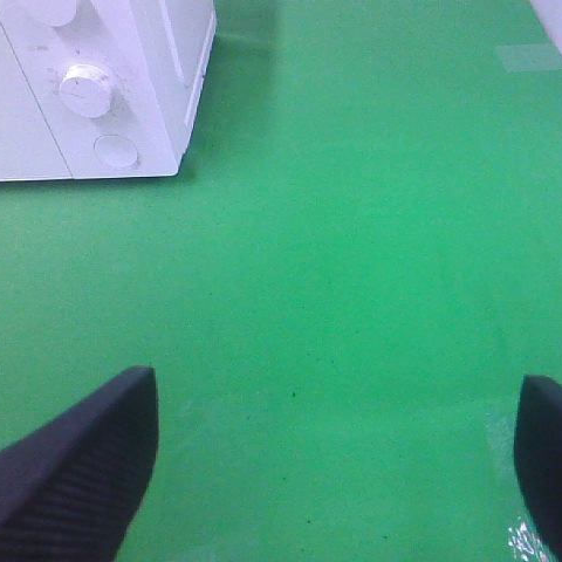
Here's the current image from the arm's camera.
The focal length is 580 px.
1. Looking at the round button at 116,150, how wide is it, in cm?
3.4cm
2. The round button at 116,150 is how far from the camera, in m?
0.494m
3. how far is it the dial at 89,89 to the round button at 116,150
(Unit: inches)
2.7in
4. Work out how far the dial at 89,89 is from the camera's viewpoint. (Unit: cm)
43.3cm
